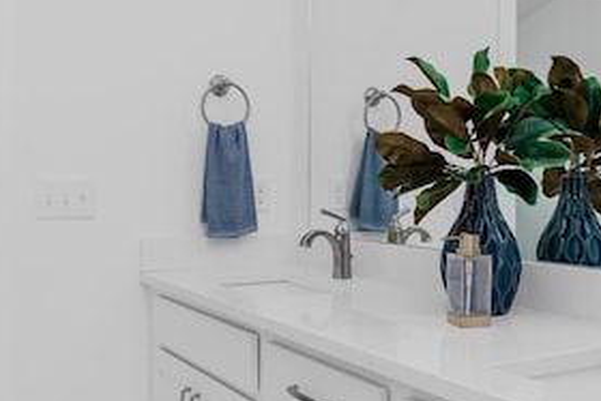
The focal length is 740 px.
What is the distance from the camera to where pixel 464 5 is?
182 cm

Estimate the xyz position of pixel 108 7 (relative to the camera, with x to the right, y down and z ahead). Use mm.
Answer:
(-533, -535, 2052)

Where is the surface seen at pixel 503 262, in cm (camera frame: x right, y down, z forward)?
(39, 12, 144)

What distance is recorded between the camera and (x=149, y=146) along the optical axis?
6.95ft

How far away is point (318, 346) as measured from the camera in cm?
126

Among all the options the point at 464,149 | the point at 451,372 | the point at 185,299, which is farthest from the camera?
the point at 185,299

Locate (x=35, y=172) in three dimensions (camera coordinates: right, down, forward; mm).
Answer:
(-702, -73, 1957)

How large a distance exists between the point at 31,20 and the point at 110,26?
21 cm

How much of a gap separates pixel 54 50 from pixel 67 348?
31.7 inches

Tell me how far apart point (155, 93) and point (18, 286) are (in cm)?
65

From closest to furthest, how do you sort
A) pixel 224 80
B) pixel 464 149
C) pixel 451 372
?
pixel 451 372 → pixel 464 149 → pixel 224 80

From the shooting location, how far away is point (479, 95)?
1396 millimetres

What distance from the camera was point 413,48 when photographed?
1996 millimetres

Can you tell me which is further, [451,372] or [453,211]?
[453,211]

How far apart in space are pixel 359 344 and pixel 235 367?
489 millimetres

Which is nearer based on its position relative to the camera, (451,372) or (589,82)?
(451,372)

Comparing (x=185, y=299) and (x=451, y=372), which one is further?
(x=185, y=299)

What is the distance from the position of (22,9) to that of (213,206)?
735 mm

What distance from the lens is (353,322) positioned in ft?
4.50

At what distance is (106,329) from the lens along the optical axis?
6.77 feet

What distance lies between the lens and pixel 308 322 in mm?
1366

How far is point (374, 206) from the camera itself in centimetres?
214

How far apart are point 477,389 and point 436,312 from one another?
24.8 inches
